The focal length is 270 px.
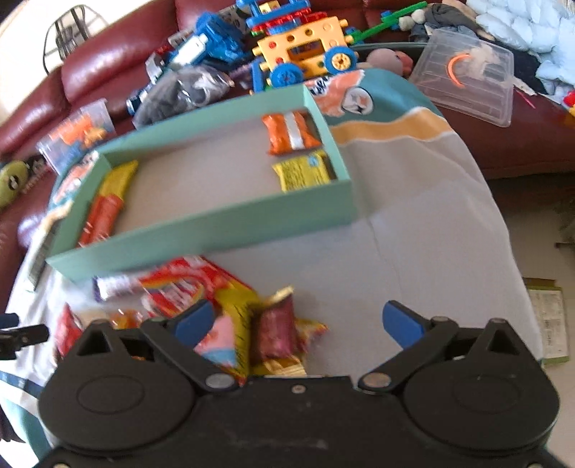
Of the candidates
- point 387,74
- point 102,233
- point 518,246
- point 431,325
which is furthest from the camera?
point 518,246

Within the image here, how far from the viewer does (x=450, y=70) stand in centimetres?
53.3

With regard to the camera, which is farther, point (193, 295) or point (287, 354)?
point (193, 295)

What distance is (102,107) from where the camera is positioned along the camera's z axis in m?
0.609

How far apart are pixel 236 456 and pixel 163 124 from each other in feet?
1.470

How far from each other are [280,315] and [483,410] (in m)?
0.162

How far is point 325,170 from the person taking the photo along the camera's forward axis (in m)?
0.277

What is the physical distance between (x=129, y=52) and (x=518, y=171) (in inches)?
55.94

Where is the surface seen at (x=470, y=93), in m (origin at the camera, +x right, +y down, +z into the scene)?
(0.433, -0.362, 0.491)

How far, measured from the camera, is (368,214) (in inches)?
10.31

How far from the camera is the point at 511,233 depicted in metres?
0.716

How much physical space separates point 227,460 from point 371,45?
86.3 centimetres

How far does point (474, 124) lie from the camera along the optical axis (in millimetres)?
461

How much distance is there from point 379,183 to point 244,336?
0.693ft

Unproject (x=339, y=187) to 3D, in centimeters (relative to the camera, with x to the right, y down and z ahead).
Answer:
(3.5, -4.2, 21.8)

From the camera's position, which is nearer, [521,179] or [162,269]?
[162,269]

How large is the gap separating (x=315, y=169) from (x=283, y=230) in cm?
7.8

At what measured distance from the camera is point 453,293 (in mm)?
199

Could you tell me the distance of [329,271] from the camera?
0.763ft

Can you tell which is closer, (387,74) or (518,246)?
(387,74)

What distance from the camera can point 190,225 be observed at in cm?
22.7

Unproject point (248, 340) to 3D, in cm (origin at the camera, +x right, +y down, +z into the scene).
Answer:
(-3.7, 7.7, 19.1)

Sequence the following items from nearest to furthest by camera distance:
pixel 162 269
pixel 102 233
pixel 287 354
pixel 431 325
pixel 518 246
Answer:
pixel 431 325 < pixel 287 354 < pixel 162 269 < pixel 102 233 < pixel 518 246
